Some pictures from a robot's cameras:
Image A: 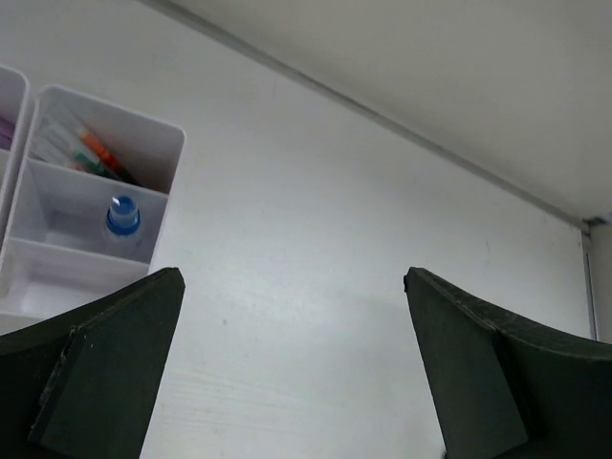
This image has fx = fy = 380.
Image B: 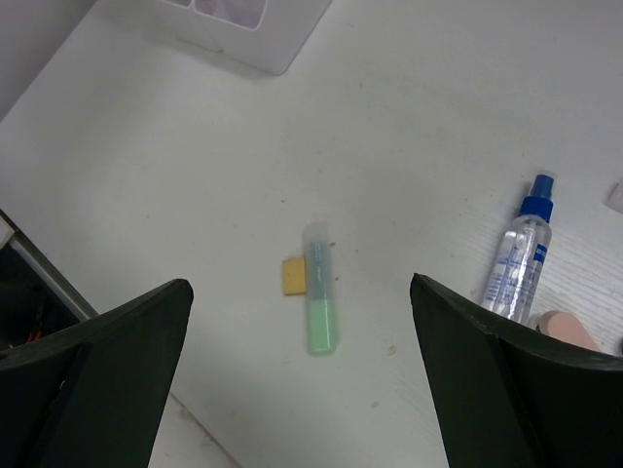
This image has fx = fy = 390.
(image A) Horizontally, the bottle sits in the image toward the left.
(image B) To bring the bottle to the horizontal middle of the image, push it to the left.
